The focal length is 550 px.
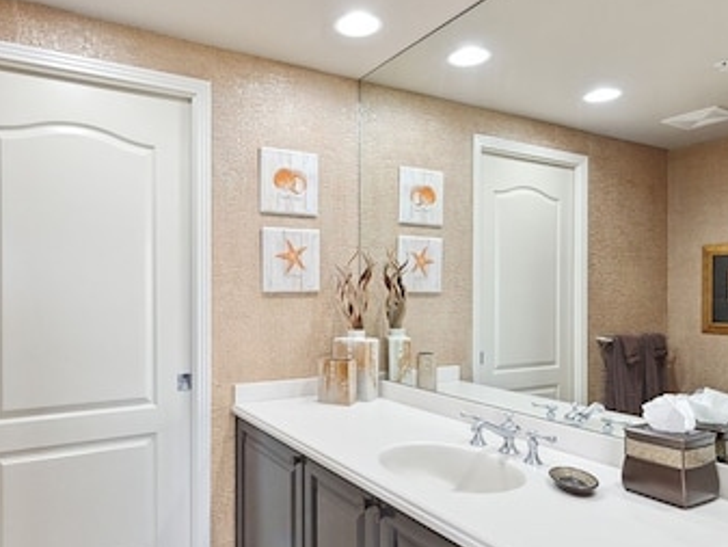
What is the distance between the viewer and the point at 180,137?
2.12m

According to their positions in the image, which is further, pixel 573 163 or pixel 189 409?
pixel 189 409

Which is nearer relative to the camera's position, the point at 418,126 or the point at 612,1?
the point at 612,1

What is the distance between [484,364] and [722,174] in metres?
0.97

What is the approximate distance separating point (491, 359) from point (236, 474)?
3.63ft

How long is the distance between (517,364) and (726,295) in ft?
2.33

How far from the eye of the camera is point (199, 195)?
82.6 inches

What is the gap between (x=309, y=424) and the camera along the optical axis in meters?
1.87

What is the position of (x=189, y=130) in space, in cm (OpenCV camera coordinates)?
(-69, -55, 213)

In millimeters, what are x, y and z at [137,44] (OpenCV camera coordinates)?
(-849, -847, 2021)

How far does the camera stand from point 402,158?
235 cm

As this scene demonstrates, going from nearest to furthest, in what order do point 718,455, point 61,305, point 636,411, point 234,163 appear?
point 718,455, point 636,411, point 61,305, point 234,163

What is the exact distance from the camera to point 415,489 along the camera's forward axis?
128 cm

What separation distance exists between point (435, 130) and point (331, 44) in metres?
0.53

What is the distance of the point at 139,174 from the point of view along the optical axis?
2021mm

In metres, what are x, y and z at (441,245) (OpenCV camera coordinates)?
(0.30, -0.11, 2.25)

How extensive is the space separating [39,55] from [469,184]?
158cm

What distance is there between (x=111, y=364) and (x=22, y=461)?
0.43 m

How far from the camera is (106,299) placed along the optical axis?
1.95 metres

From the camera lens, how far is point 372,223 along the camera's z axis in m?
2.45

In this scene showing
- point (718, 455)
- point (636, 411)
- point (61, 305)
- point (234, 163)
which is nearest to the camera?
point (718, 455)

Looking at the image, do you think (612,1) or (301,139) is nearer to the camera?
(612,1)

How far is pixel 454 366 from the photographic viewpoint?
85.3 inches
